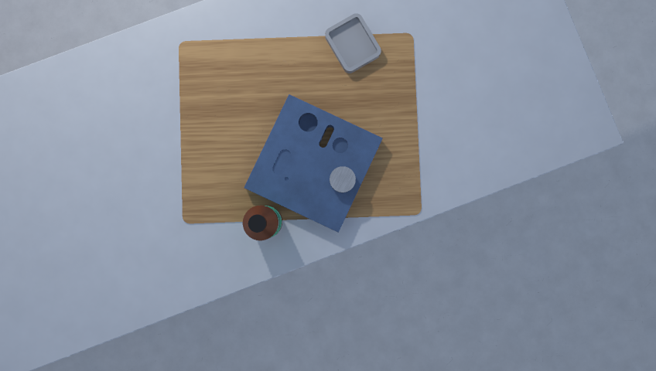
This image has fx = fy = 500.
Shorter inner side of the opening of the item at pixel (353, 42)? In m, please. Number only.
0.066

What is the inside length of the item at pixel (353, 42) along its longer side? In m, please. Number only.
0.081

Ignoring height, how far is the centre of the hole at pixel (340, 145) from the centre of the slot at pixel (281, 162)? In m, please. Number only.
0.114

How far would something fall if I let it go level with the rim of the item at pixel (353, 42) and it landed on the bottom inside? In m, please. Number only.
0.009

